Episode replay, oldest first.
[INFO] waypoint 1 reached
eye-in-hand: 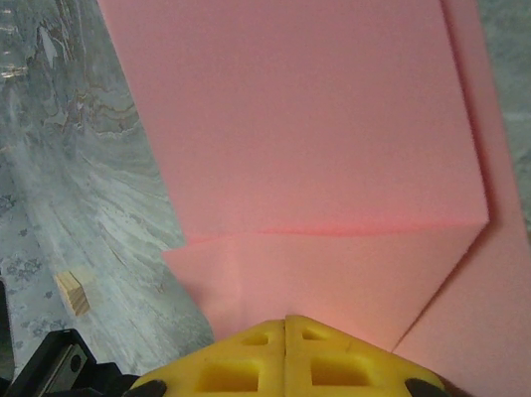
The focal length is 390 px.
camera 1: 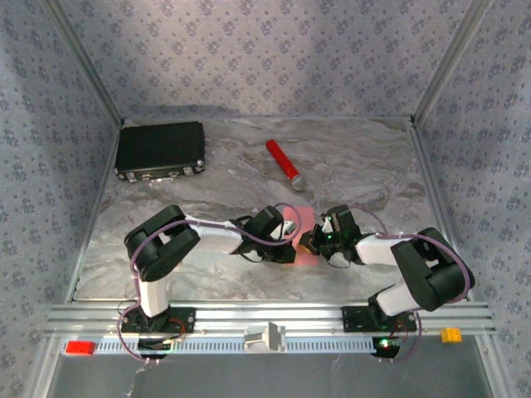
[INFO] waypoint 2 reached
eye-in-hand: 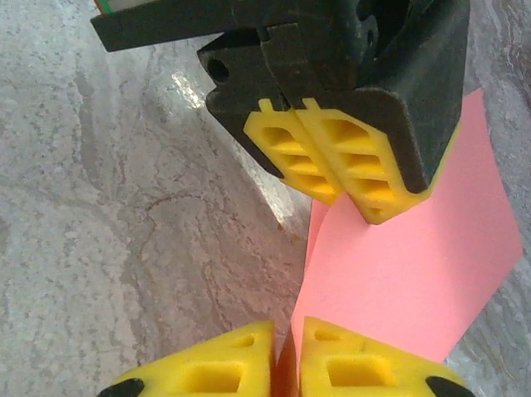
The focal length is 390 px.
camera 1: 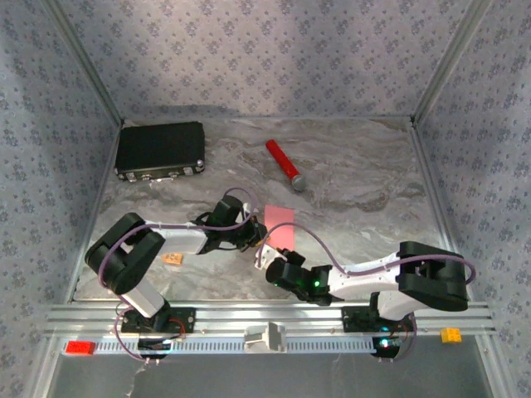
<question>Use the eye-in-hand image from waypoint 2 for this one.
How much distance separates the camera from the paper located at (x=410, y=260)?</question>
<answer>0.165 m</answer>
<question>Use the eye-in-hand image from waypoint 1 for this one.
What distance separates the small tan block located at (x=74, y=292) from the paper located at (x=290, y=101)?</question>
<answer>0.389 m</answer>
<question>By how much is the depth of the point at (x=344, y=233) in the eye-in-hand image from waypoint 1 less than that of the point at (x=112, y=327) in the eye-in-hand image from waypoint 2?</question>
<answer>0.053 m</answer>
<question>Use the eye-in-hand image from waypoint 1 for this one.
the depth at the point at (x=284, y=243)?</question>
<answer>0.085 m</answer>
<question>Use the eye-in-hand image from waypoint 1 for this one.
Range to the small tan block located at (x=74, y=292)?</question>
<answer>0.389 m</answer>
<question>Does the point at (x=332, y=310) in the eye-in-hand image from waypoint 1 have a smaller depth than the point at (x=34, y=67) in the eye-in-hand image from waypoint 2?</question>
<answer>yep</answer>
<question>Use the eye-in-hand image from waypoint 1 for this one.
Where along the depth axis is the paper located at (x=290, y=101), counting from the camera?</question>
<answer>0.069 m</answer>
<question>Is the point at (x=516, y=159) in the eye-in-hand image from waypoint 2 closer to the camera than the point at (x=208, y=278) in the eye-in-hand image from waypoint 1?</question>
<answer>nope</answer>
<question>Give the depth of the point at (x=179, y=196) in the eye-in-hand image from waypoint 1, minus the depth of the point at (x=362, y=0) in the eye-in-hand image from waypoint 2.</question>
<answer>0.058 m</answer>
